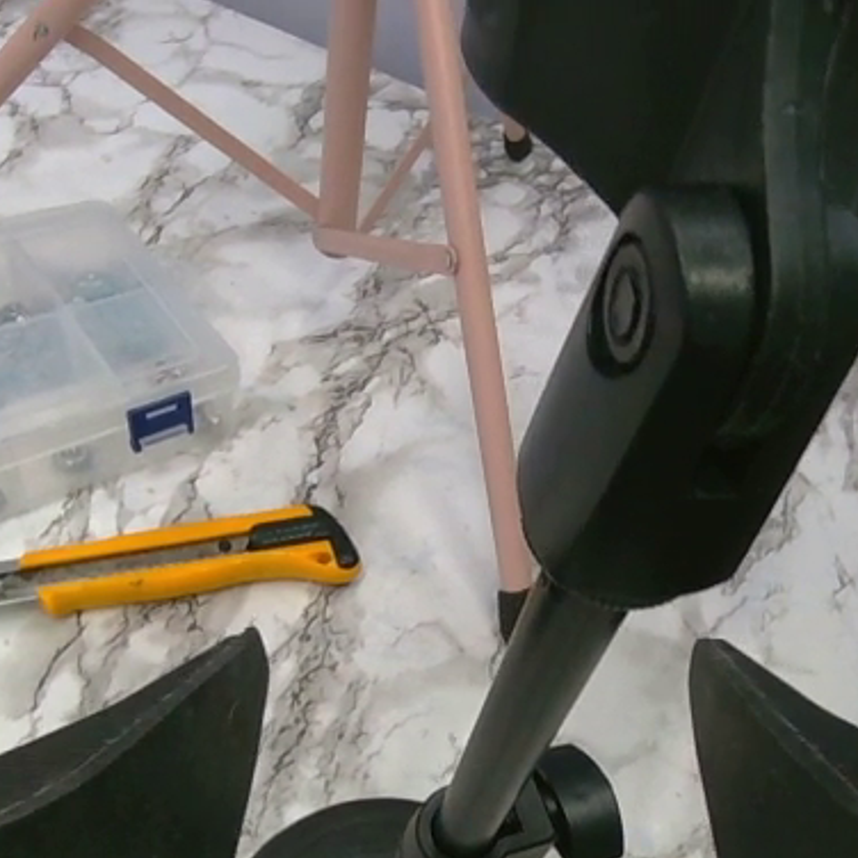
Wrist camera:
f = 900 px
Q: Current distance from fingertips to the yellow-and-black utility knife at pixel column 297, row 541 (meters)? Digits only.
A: 0.234
